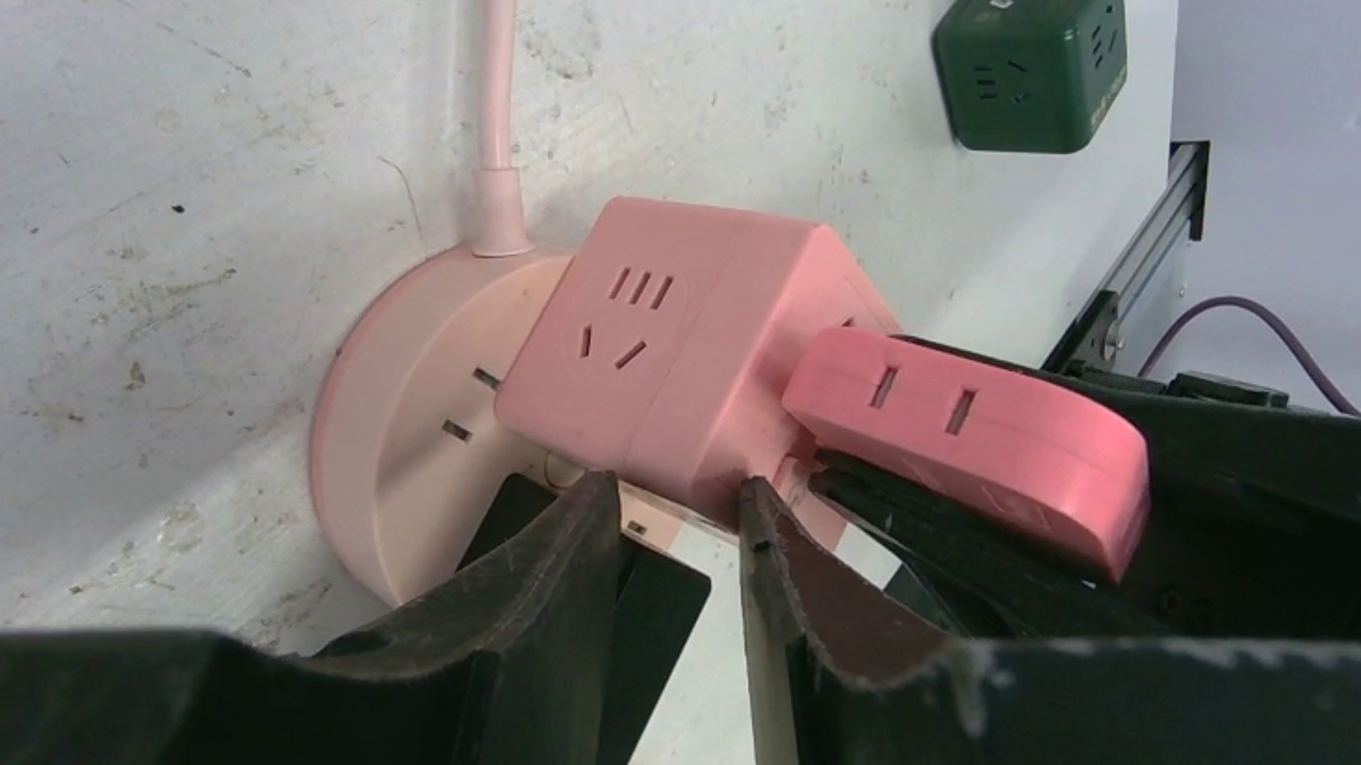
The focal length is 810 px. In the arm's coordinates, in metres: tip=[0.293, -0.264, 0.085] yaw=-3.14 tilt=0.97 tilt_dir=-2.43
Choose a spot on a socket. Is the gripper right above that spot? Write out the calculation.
Socket: at (966, 426)
Going straight down, the gripper lands at: (675, 489)
Offset right in the image ≈ 0.011 m
Offset up in the image ≈ 0.022 m
Image right, in the arm's axes = (cos(yaw), sin(yaw)) = (cos(-3.14), sin(-3.14)) = (-1.000, -0.002)
Image up, in the arm's axes = (-sin(yaw), cos(yaw)) = (0.002, -1.000)
Move = offset right * image right + offset up * image up = 0.011 * (-1.000, -0.002) + 0.022 * (0.002, -1.000) = (-0.011, -0.022) m
Goal = tip + move = (0.293, -0.264) + (-0.011, -0.022) = (0.282, -0.286) m
Distance to move = sqrt((-0.011)^2 + (-0.022)^2) = 0.025 m
Lined up (within 0.02 m)? 0.025 >= 0.02, so no
